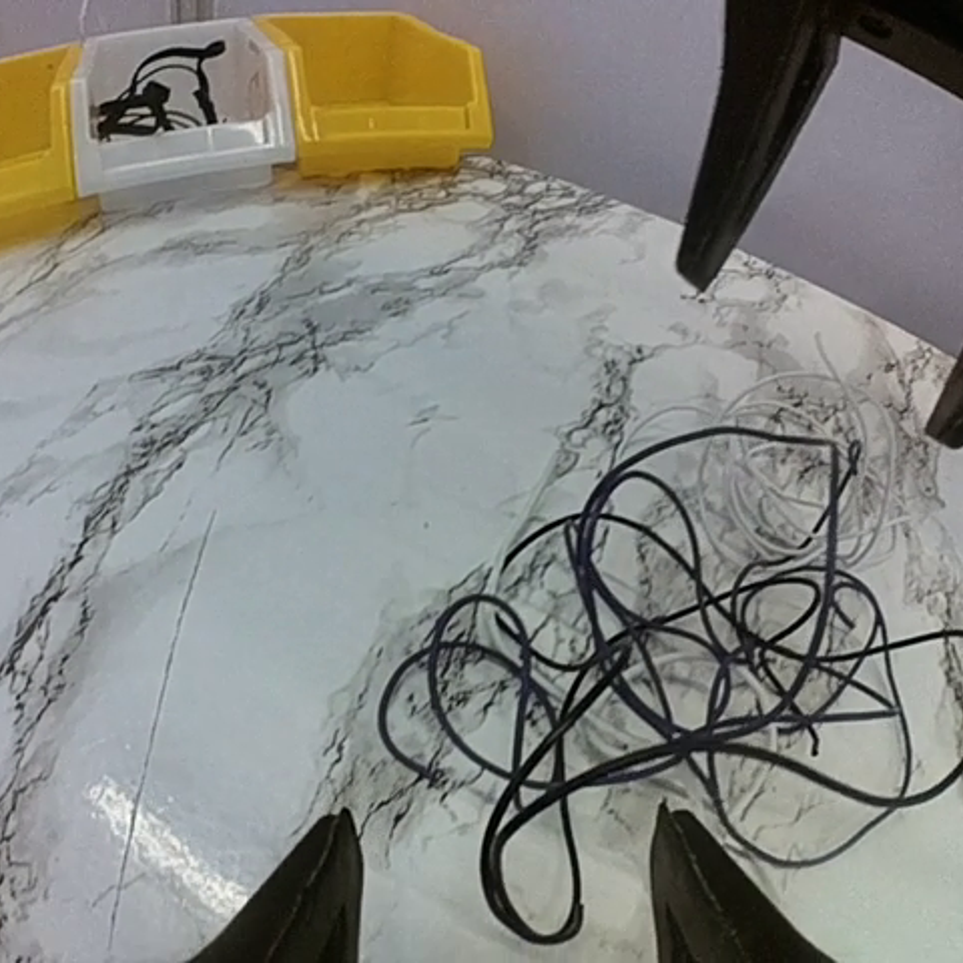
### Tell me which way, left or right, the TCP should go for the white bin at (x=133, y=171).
Left, as far as I can tell.

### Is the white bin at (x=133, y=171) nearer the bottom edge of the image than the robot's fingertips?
No.

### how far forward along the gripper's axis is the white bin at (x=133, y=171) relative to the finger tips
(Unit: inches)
Around 10.5 inches to go.

